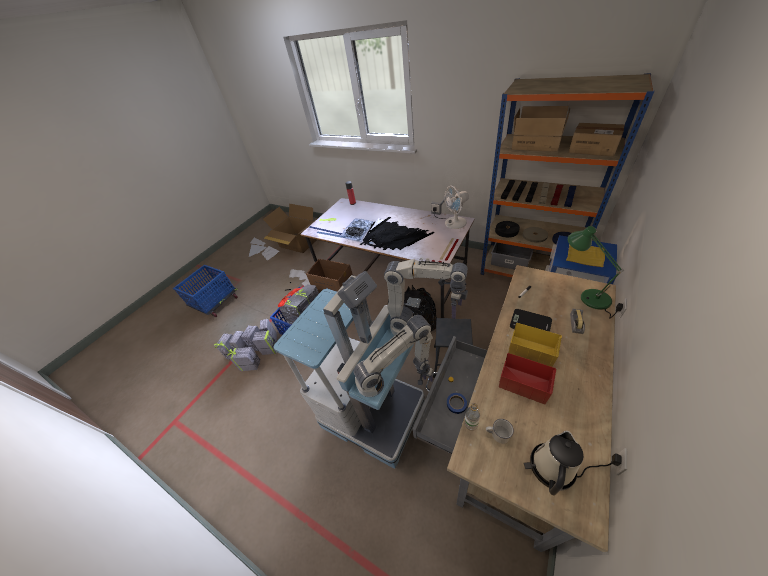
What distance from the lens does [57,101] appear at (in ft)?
9.304

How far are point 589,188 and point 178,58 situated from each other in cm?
473.2

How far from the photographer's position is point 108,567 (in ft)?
3.143

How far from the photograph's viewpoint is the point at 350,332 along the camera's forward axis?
10.260ft

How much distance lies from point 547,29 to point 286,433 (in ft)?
12.086

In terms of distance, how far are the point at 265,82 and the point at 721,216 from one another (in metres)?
4.316

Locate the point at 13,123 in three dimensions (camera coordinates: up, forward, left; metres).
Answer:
(1.439, 2.645, 3.241)

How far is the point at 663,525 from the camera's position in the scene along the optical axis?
86.3 cm

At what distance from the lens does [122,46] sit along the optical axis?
10.271 feet

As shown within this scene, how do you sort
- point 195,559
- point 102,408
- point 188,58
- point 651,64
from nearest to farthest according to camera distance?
point 195,559
point 651,64
point 102,408
point 188,58

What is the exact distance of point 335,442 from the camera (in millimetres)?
2370

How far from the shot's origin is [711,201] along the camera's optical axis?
1103mm

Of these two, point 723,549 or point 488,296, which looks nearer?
point 723,549

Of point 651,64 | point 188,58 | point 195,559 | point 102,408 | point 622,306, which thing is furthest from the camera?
point 188,58

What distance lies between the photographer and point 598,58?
2.194m

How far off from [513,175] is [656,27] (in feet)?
4.229

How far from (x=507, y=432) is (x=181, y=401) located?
285.0 cm

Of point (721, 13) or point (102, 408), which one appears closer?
point (721, 13)

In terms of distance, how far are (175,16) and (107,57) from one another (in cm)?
96.2

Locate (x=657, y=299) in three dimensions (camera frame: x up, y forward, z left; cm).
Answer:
(-5.0, 132.2, -119.6)

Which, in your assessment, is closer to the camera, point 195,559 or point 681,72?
point 195,559

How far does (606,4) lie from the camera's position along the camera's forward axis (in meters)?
2.009

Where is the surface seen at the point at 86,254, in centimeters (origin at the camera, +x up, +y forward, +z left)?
(36.5, 329.1, 323.8)
